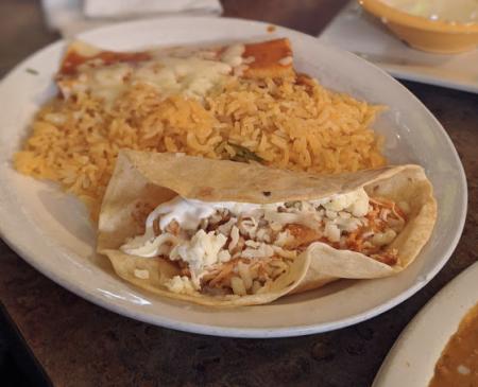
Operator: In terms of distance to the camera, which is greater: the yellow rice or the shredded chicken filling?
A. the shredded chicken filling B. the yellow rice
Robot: B. the yellow rice
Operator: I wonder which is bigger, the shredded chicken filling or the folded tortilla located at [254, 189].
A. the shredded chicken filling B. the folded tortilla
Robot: B. the folded tortilla
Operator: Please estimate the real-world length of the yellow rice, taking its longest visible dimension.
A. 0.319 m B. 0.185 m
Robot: B. 0.185 m
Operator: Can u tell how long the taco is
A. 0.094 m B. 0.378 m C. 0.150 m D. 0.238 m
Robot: C. 0.150 m
